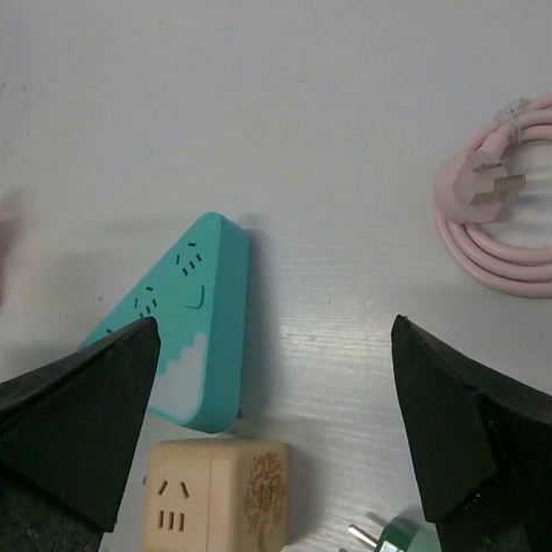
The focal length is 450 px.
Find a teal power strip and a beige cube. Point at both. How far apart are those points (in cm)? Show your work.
Teal power strip: at (193, 290), depth ≈ 27.4 cm
Beige cube: at (216, 491), depth ≈ 21.1 cm
Gap across the image ≈ 9.5 cm
Depth gap = 27.4 − 21.1 = 6.3 cm
Distance = √(gap across the image² + depth gap²) = √(9.5² + 6.3²) = 11.4 cm
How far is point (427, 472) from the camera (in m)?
0.11
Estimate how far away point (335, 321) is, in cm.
26.9
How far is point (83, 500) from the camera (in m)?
0.10
